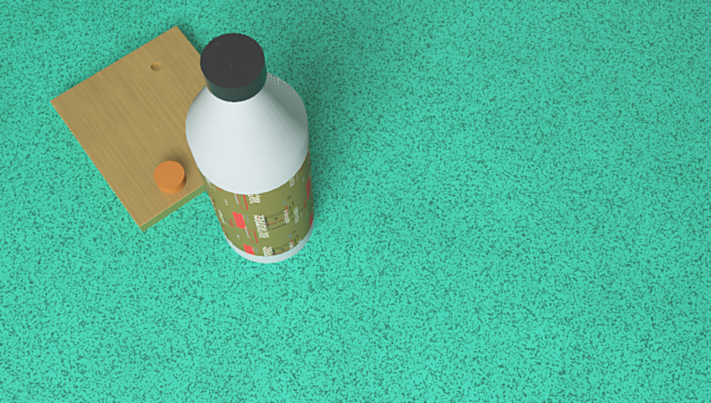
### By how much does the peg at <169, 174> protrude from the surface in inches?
0.4

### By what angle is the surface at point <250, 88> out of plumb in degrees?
1

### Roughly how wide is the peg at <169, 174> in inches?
0.8

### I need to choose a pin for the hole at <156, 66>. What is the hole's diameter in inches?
0.3

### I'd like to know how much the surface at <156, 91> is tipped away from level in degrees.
0

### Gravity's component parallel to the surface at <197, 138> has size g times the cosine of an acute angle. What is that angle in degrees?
26

